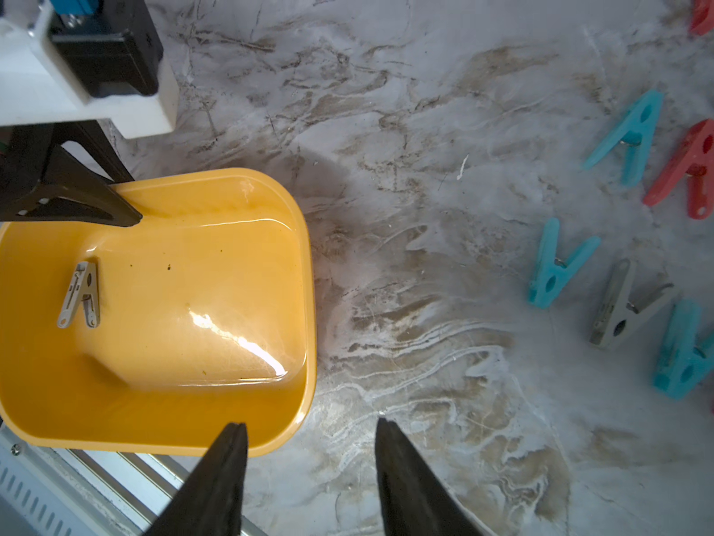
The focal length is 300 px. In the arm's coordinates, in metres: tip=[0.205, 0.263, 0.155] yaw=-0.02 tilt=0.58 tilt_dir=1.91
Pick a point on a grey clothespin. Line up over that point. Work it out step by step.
Grey clothespin: pixel (620, 319)
Where the gripper would land: (355, 352)
Gap right in the picture ~ 0.166 m
Gap up in the picture ~ 0.028 m
Picture right, in the arm's axes = (cos(yaw), sin(yaw)) = (cos(-0.02), sin(-0.02)) = (1.000, -0.020)
Picture up, in the arm's axes = (-sin(yaw), cos(yaw)) = (0.020, 1.000)
Move = gap right * picture right + gap up * picture up = 0.166 * (1.000, -0.020) + 0.028 * (0.020, 1.000) = (0.167, 0.025) m
Target = tip + move = (0.205, 0.263) + (0.167, 0.025) = (0.372, 0.288) m
Distance to move = sqrt(0.167**2 + 0.025**2) = 0.169 m
Lined up before the move (within 0.02 m)? 0.169 >= 0.02, so no
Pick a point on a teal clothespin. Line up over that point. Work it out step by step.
Teal clothespin: pixel (555, 272)
Where the gripper would land: (355, 352)
Gap right in the picture ~ 0.131 m
Gap up in the picture ~ 0.056 m
Picture right, in the arm's axes = (cos(yaw), sin(yaw)) = (cos(-0.02), sin(-0.02)) = (1.000, -0.020)
Picture up, in the arm's axes = (-sin(yaw), cos(yaw)) = (0.020, 1.000)
Move = gap right * picture right + gap up * picture up = 0.131 * (1.000, -0.020) + 0.056 * (0.020, 1.000) = (0.132, 0.053) m
Target = tip + move = (0.205, 0.263) + (0.132, 0.053) = (0.337, 0.316) m
Distance to move = sqrt(0.132**2 + 0.053**2) = 0.142 m
Lined up before the move (within 0.02 m)? 0.142 >= 0.02, so no
